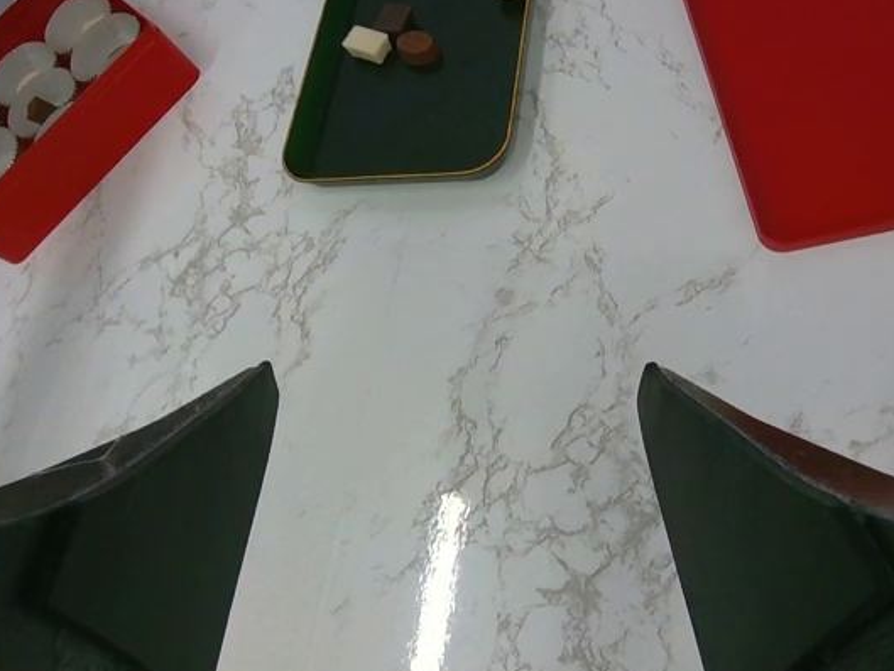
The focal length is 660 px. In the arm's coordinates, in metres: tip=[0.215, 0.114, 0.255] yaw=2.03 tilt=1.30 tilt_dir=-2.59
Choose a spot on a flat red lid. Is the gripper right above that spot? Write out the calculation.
Flat red lid: pixel (871, 56)
Spot straight below the gripper: (600, 502)
Gap right in the picture ~ 0.193 m
Gap up in the picture ~ 0.258 m
Picture right, in the arm's axes = (cos(yaw), sin(yaw)) = (cos(2.03), sin(2.03)) = (-0.443, 0.896)
Picture up, in the arm's axes = (-sin(yaw), cos(yaw)) = (-0.896, -0.443)
Move = gap right * picture right + gap up * picture up = 0.193 * (-0.443, 0.896) + 0.258 * (-0.896, -0.443) = (-0.317, 0.059) m
Target = tip + move = (0.215, 0.114) + (-0.317, 0.059) = (-0.102, 0.173) m
Distance to move = sqrt((-0.317)**2 + 0.059**2) = 0.322 m
Lined up (within 0.02 m)? 0.322 >= 0.02, so no
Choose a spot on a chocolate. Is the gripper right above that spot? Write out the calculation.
Chocolate: pixel (418, 48)
Spot straight below the gripper: (600, 502)
Gap right in the picture ~ -0.105 m
Gap up in the picture ~ 0.339 m
Picture right, in the arm's axes = (cos(yaw), sin(yaw)) = (cos(2.03), sin(2.03)) = (-0.443, 0.896)
Picture up, in the arm's axes = (-sin(yaw), cos(yaw)) = (-0.896, -0.443)
Move = gap right * picture right + gap up * picture up = -0.105 * (-0.443, 0.896) + 0.339 * (-0.896, -0.443) = (-0.257, -0.244) m
Target = tip + move = (0.215, 0.114) + (-0.257, -0.244) = (-0.042, -0.130) m
Distance to move = sqrt((-0.257)**2 + (-0.244)**2) = 0.354 m
Lined up (within 0.02 m)? 0.354 >= 0.02, so no
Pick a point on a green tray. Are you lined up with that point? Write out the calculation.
Green tray: pixel (413, 120)
Spot straight below the gripper: (600, 502)
Gap right in the picture ~ -0.115 m
Gap up in the picture ~ 0.284 m
Picture right, in the arm's axes = (cos(yaw), sin(yaw)) = (cos(2.03), sin(2.03)) = (-0.443, 0.896)
Picture up, in the arm's axes = (-sin(yaw), cos(yaw)) = (-0.896, -0.443)
Move = gap right * picture right + gap up * picture up = -0.115 * (-0.443, 0.896) + 0.284 * (-0.896, -0.443) = (-0.204, -0.229) m
Target = tip + move = (0.215, 0.114) + (-0.204, -0.229) = (0.011, -0.115) m
Distance to move = sqrt((-0.204)**2 + (-0.229)**2) = 0.307 m
Lined up (within 0.02 m)? 0.307 >= 0.02, so no
